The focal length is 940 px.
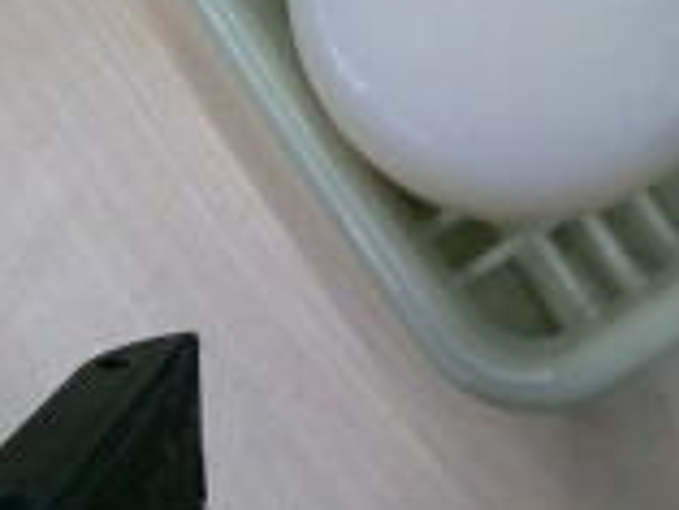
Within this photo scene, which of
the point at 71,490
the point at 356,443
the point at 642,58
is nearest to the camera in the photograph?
the point at 71,490

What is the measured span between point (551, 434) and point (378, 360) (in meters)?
0.034

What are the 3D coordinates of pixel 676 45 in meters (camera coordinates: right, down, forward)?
(0.042, -0.026, 0.115)

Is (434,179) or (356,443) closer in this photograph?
(434,179)

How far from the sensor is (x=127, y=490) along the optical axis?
0.078 m

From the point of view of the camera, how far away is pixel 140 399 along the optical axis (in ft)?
0.277

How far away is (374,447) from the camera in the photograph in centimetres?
17.3

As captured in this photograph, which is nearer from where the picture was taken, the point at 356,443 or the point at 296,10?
the point at 296,10

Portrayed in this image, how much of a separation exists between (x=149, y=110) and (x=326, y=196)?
0.187ft

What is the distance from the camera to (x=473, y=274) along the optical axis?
6.03 inches

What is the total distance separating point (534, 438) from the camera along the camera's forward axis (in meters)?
0.167

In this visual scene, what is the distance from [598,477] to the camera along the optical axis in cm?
16.5

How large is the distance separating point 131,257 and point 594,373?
3.63 inches

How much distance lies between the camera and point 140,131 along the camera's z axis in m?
0.183

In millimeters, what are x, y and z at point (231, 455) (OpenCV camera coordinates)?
(-20, 38, 178)

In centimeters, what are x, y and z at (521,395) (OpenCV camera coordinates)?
(2.7, 2.1, 13.5)

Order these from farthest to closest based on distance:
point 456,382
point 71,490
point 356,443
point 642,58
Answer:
point 356,443, point 456,382, point 642,58, point 71,490

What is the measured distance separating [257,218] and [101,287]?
0.033 meters

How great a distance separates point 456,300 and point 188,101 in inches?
2.85

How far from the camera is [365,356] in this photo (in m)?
0.174

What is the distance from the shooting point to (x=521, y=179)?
12.0 cm

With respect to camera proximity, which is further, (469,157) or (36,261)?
(36,261)

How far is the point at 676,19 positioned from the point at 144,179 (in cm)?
10.4
